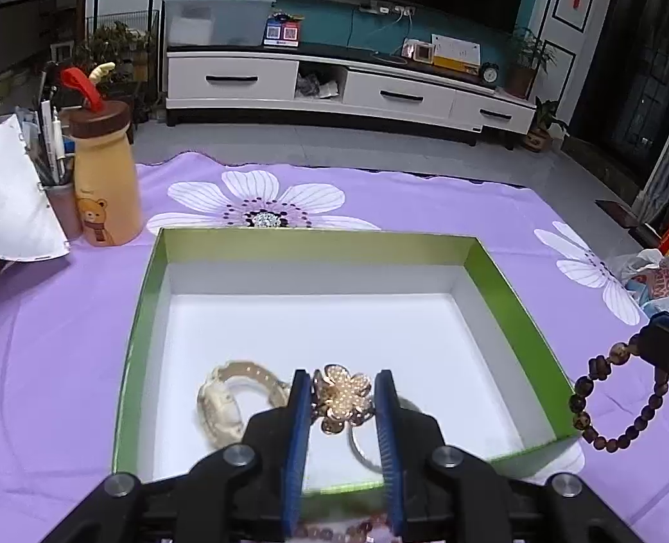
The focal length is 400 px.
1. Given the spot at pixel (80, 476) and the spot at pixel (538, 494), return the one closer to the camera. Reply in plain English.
Depth-wise, of the spot at pixel (80, 476) and the spot at pixel (538, 494), the nearer is the spot at pixel (538, 494).
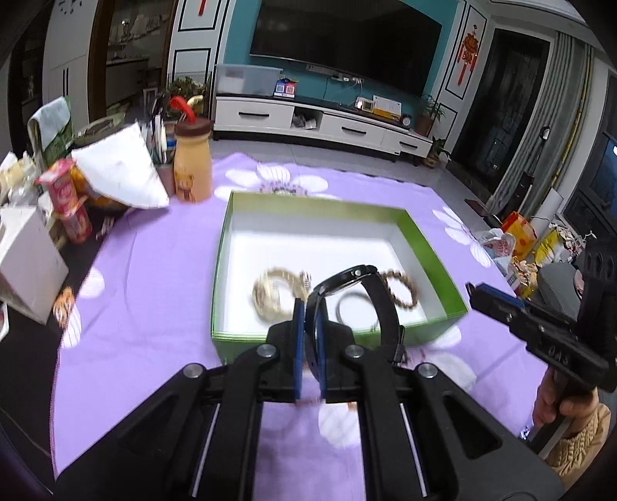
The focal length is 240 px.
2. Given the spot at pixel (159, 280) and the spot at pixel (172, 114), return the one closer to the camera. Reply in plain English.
Depth-wise, of the spot at pixel (159, 280) and the spot at pixel (172, 114), the nearer is the spot at pixel (159, 280).
